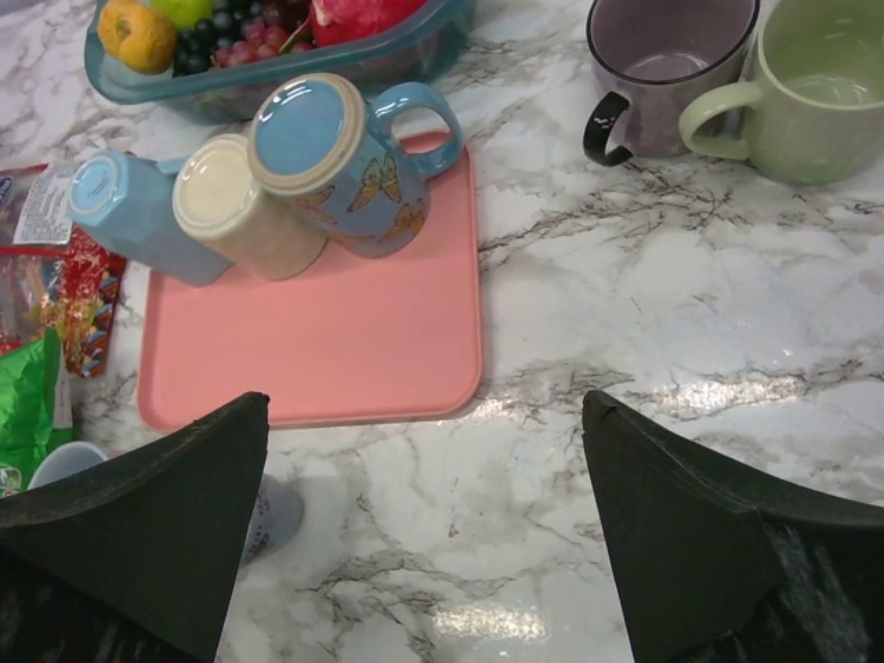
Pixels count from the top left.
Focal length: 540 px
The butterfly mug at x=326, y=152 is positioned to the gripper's left.
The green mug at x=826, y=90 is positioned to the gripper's right.
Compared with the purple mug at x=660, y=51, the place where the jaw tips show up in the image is lower.
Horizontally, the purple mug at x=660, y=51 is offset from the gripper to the right.
